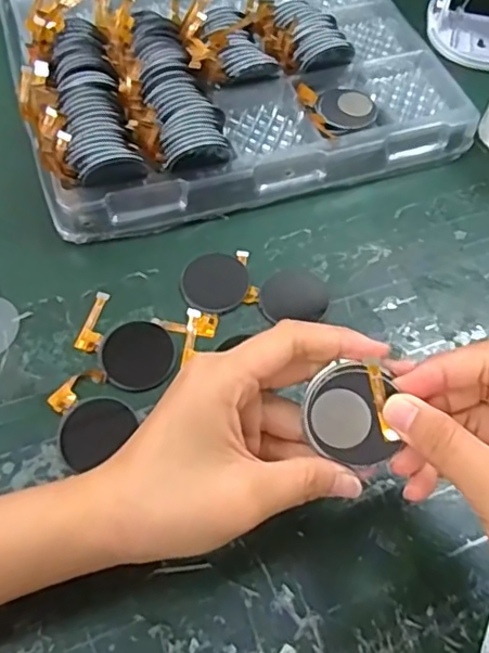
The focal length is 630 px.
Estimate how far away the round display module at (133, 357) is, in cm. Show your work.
Opposite edges: (100, 356), (176, 356)
Physical size: about 4.2 cm
Apparent size = 176 - 100 = 76 px
Distance from the camera = focal length * physical size / apparent size = 630 * 4.2 / 76 = 34.8 cm
